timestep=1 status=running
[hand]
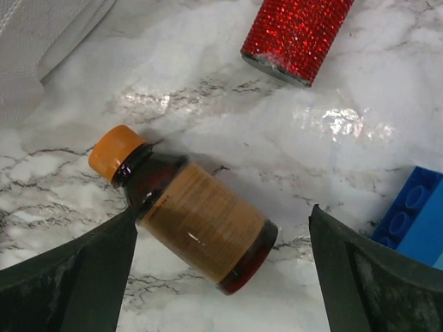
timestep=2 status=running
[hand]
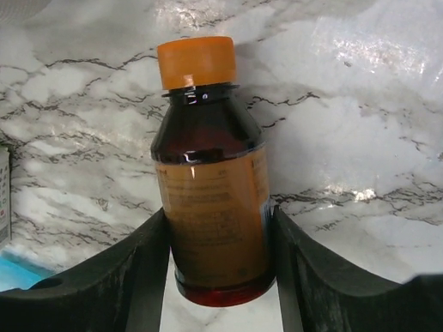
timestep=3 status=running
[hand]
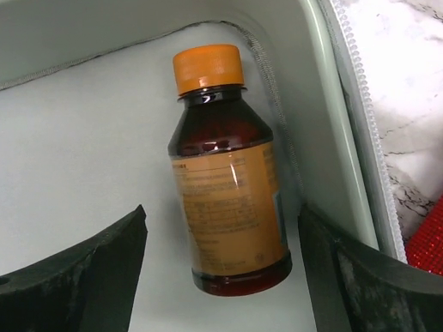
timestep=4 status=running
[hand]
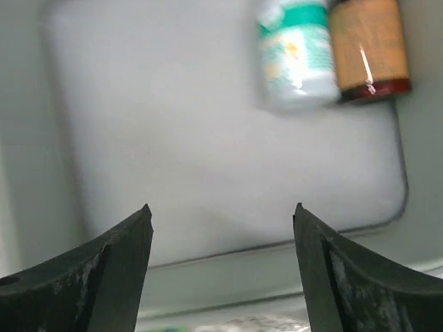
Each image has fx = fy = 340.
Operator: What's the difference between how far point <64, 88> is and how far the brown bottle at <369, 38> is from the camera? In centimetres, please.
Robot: 5.2 cm
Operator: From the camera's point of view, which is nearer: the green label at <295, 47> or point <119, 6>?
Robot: The green label at <295, 47>
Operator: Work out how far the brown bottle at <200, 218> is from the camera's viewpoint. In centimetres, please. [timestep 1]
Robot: 15.7 cm
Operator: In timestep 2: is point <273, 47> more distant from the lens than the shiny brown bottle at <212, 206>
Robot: Yes
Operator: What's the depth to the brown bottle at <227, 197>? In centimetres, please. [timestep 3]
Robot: 12.7 cm
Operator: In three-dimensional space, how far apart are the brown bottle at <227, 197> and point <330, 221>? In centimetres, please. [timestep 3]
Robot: 4.1 cm
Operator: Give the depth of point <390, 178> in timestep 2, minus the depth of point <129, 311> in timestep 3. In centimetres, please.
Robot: 2.7 cm
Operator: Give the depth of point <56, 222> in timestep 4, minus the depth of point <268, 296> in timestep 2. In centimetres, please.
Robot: 3.8 cm
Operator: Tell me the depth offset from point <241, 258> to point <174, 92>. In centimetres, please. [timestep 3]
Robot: 3.4 cm
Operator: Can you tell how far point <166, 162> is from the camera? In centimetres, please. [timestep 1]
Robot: 16.5 cm
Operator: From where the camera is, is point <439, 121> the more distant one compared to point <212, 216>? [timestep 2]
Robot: Yes
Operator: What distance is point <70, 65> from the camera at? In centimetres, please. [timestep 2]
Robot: 15.2 cm
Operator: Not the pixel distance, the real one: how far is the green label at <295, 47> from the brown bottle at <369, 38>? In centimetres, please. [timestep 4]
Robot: 4.3 cm
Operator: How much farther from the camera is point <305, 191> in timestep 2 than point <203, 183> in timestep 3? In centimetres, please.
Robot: 3.0 cm
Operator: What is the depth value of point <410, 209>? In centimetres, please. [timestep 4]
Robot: 22.1 cm
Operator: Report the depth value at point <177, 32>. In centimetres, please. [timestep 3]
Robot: 16.0 cm
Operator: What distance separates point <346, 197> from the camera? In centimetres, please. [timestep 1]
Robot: 18.9 cm
